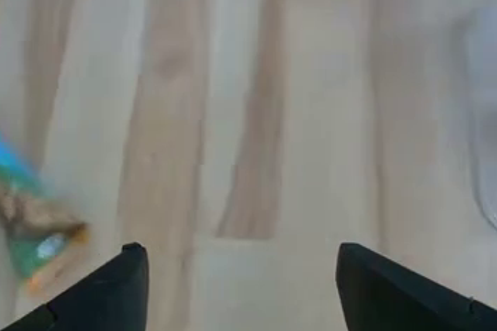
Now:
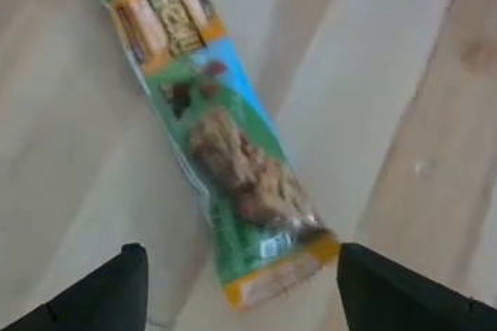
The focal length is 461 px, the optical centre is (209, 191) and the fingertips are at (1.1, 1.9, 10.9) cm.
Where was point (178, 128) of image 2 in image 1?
out of view
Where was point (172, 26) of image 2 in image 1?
out of view
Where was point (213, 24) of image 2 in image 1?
out of view
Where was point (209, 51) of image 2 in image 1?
out of view
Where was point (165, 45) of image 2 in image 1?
out of view
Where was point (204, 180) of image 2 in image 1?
out of view
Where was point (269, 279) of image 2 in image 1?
[50, 268]
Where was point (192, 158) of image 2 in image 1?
out of view
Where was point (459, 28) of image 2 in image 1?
[155, 52]
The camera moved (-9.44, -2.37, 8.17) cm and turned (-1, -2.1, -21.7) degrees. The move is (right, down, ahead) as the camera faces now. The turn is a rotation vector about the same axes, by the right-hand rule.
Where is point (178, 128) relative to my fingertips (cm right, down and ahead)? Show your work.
Match in image 1: out of view, so can't triangulate
Depth: about 15.1 cm
Right of the camera = (x - centre x) * depth / focal length = (178 - 209) * 15.1 / 461 = -1.0 cm
Down from the camera = (y - centre y) * depth / focal length = (128 - 191) * 15.1 / 461 = -2.1 cm
Offset = (right, down, depth) - fingertips = (-1.0, -2.1, 15.1) - (1.1, 1.9, 10.9) = (-2.1, -4.0, 4.2) cm
Would the fingertips close on that exact spot? no
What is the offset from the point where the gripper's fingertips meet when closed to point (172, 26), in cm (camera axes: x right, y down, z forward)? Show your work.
Match in image 1: out of view, so can't triangulate
Depth: about 16.2 cm
Right of the camera = (x - centre x) * depth / focal length = (172 - 209) * 16.2 / 461 = -1.3 cm
Down from the camera = (y - centre y) * depth / focal length = (26 - 191) * 16.2 / 461 = -5.8 cm
Offset = (right, down, depth) - fingertips = (-1.3, -5.8, 16.2) - (1.1, 1.9, 10.9) = (-2.4, -7.7, 5.3) cm
Would the fingertips close on that exact spot? no
